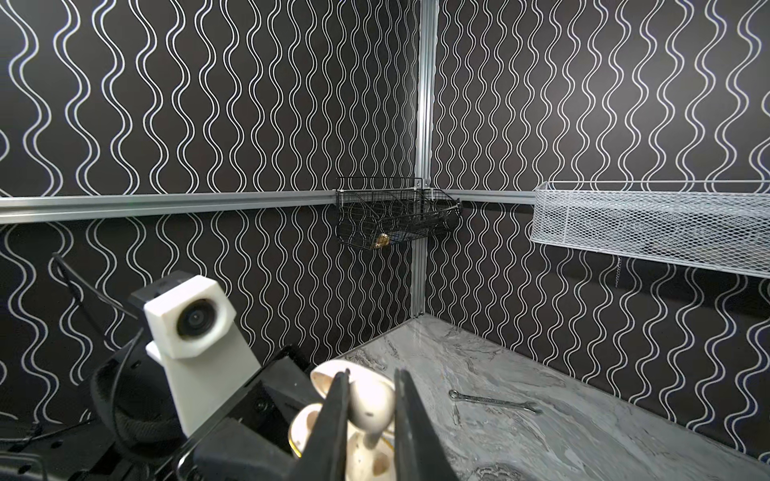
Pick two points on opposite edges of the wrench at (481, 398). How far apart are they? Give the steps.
True size: about 17.5 cm
Edge pixels: (449, 393), (537, 408)
Apparent size = sqrt((537 - 449)^2 + (408 - 393)^2) = 89 px
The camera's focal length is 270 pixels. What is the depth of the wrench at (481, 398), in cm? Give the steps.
Depth = focal length * true size / apparent size = 270 * 17.5 / 89 = 53.1 cm
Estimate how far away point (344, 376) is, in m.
0.086
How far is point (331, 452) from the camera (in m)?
0.060
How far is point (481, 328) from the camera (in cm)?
83.1
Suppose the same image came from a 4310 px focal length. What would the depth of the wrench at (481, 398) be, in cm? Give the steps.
Depth = focal length * true size / apparent size = 4310 * 17.5 / 89 = 847.5 cm
